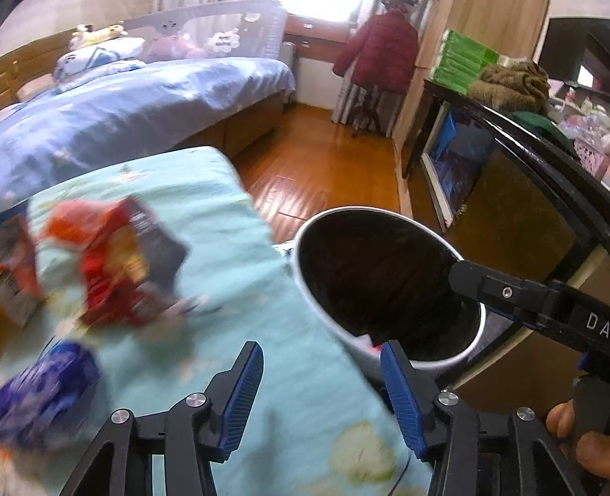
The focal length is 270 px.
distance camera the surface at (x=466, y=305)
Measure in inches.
9.2
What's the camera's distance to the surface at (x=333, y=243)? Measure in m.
0.303
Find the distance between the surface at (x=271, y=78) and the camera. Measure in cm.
121.4
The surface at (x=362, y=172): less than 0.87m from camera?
Nope.
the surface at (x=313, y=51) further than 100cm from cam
Yep.
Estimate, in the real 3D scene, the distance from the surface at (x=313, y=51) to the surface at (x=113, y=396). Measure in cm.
259.5
